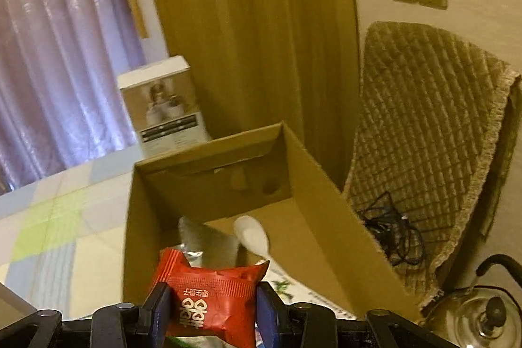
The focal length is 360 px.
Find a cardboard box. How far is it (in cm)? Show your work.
Pixel: (157, 93)
Endpoints: (130, 117), (195, 97)
Size in the image = √((195 − 130)² + (117 − 97)²) = 68 px
Physical size ≈ 12.6 cm
Depth = focal length × physical size / size in the image = 360 × 12.6 / 68 = 66.7 cm
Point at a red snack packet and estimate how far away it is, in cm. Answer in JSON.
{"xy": [214, 302], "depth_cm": 13.3}
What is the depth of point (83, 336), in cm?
8.9
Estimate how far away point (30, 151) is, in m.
1.537
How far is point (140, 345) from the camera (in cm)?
9.7
